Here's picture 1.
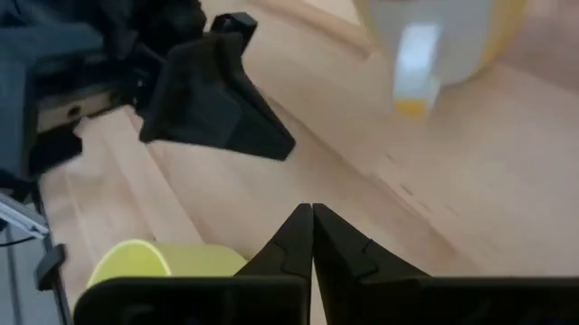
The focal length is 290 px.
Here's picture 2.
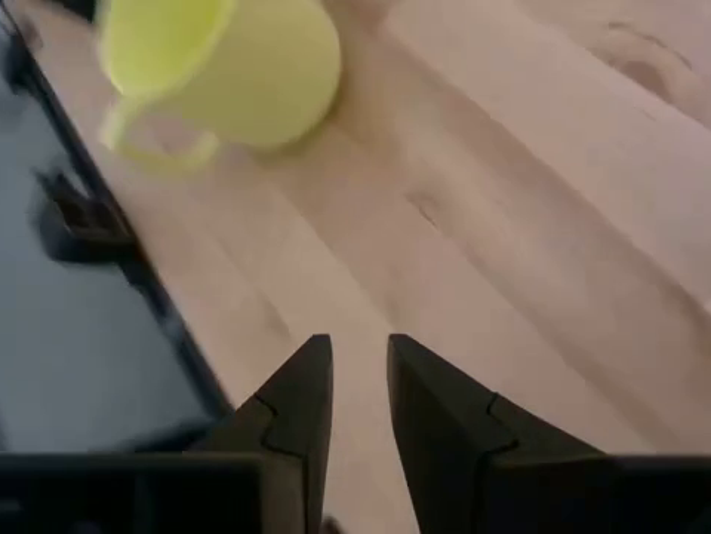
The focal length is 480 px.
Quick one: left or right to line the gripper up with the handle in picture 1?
right
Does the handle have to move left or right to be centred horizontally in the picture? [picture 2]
right
